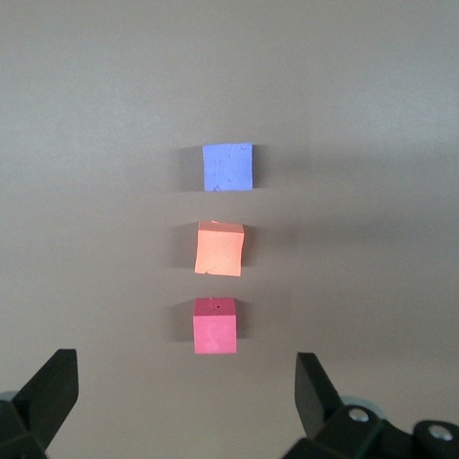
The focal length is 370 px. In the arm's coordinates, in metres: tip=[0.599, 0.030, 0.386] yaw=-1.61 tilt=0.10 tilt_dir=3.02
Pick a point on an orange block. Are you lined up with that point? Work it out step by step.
Orange block: at (221, 239)
Where the gripper would land: (204, 235)
Offset right in the image ~ 0.021 m
Offset up in the image ~ -0.007 m
Image right, in the arm's axes = (cos(yaw), sin(yaw)) = (cos(-1.61), sin(-1.61)) = (-0.039, -0.999)
Image up, in the arm's axes = (-sin(yaw), cos(yaw)) = (0.999, -0.039)
Move = offset right * image right + offset up * image up = 0.021 * (-0.039, -0.999) + (-0.007) * (0.999, -0.039) = (-0.008, -0.021) m
Goal = tip + move = (0.599, 0.030) + (-0.008, -0.021) = (0.591, 0.009) m
Distance to move = sqrt((-0.008)**2 + (-0.021)**2) = 0.022 m
Lined up (within 0.02 m)? 0.022 >= 0.02, so no
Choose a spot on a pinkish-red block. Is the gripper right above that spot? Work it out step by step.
Pinkish-red block: at (214, 319)
Where the gripper would land: (204, 235)
Offset right in the image ~ 0.010 m
Offset up in the image ~ -0.121 m
Image right, in the arm's axes = (cos(yaw), sin(yaw)) = (cos(-1.61), sin(-1.61)) = (-0.039, -0.999)
Image up, in the arm's axes = (-sin(yaw), cos(yaw)) = (0.999, -0.039)
Move = offset right * image right + offset up * image up = 0.010 * (-0.039, -0.999) + (-0.121) * (0.999, -0.039) = (-0.121, -0.005) m
Goal = tip + move = (0.599, 0.030) + (-0.121, -0.005) = (0.478, 0.025) m
Distance to move = sqrt((-0.121)**2 + (-0.005)**2) = 0.121 m
Lined up (within 0.02 m)? 0.121 >= 0.02, so no
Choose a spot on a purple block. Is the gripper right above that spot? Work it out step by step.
Purple block: at (228, 162)
Where the gripper would land: (204, 235)
Offset right in the image ~ 0.031 m
Offset up in the image ~ 0.093 m
Image right, in the arm's axes = (cos(yaw), sin(yaw)) = (cos(-1.61), sin(-1.61)) = (-0.039, -0.999)
Image up, in the arm's axes = (-sin(yaw), cos(yaw)) = (0.999, -0.039)
Move = offset right * image right + offset up * image up = 0.031 * (-0.039, -0.999) + 0.093 * (0.999, -0.039) = (0.092, -0.035) m
Goal = tip + move = (0.599, 0.030) + (0.092, -0.035) = (0.691, -0.005) m
Distance to move = sqrt(0.092**2 + (-0.035)**2) = 0.098 m
Lined up (within 0.02 m)? 0.098 >= 0.02, so no
